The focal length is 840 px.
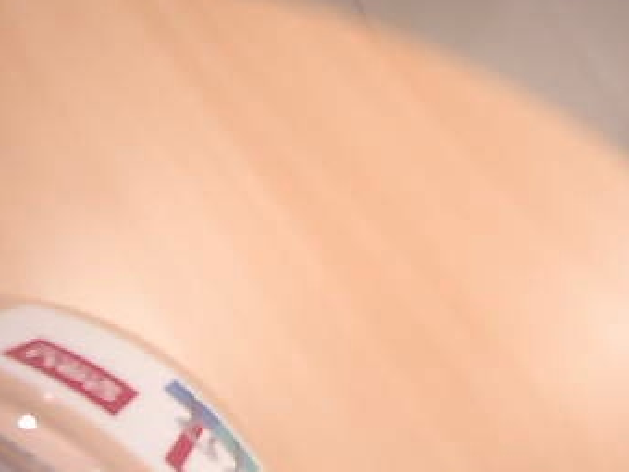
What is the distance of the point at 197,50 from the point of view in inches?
21.80

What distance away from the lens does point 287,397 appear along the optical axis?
37.7cm

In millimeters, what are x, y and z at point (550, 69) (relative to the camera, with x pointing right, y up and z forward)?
(637, 450, 2249)

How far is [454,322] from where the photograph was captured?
1.412ft

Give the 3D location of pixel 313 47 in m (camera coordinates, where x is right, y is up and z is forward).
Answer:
(0.000, 0.132, 0.590)

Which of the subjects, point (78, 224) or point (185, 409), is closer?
point (185, 409)

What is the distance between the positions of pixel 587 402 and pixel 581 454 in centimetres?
3.2

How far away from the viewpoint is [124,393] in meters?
0.109

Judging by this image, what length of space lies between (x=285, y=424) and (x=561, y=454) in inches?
5.14

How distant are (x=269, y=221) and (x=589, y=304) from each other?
18.5cm

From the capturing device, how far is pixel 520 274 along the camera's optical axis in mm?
469

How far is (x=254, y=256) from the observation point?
0.433 meters

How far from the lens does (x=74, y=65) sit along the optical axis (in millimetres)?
513

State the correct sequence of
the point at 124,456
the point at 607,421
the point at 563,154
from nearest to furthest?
the point at 124,456, the point at 607,421, the point at 563,154

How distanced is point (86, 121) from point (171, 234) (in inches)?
3.76

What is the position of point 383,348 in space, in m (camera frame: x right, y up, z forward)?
(0.034, -0.055, 0.408)

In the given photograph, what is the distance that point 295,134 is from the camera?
1.687ft

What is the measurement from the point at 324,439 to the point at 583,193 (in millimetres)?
271

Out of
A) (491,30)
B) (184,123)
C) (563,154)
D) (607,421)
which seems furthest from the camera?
(491,30)

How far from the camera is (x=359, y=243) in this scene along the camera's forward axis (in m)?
0.457

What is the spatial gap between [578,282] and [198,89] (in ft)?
0.839

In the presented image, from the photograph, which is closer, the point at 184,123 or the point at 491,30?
the point at 184,123

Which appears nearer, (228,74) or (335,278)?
(335,278)
